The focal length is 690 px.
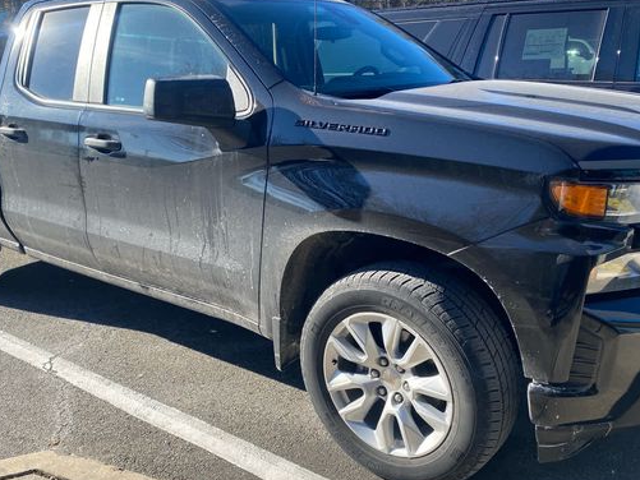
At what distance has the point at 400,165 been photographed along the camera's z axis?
242 centimetres

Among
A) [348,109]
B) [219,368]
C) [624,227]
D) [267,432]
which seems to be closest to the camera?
[624,227]

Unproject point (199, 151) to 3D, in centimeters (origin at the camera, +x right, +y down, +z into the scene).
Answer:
(-53, -39, 303)

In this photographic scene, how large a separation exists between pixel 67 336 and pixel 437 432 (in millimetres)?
2510

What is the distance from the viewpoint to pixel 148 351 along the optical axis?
3.91 metres

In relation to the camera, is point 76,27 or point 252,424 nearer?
point 252,424

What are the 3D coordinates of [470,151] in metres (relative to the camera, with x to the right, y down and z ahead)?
(0.50, -0.29, 2.29)

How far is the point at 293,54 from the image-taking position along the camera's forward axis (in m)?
3.12

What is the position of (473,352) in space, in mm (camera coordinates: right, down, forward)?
(520, 384, 2344)

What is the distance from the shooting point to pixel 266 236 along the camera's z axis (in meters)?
2.85

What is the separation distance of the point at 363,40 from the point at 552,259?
192 centimetres

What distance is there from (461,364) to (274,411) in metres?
1.21

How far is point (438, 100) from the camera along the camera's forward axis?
109 inches

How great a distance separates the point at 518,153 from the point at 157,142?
1694 millimetres

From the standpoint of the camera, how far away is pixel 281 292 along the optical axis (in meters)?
2.87

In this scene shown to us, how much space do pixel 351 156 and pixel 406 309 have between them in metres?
0.59

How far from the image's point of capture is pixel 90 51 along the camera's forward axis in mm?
3669

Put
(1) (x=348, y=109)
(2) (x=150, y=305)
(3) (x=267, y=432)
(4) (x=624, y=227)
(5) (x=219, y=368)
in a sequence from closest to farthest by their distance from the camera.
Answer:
1. (4) (x=624, y=227)
2. (1) (x=348, y=109)
3. (3) (x=267, y=432)
4. (5) (x=219, y=368)
5. (2) (x=150, y=305)

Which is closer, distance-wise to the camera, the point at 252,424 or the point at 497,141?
the point at 497,141

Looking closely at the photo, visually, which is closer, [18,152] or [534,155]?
[534,155]

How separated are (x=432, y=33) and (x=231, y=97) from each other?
3.86m

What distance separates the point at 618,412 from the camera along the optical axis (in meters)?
2.33

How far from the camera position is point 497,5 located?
5930mm
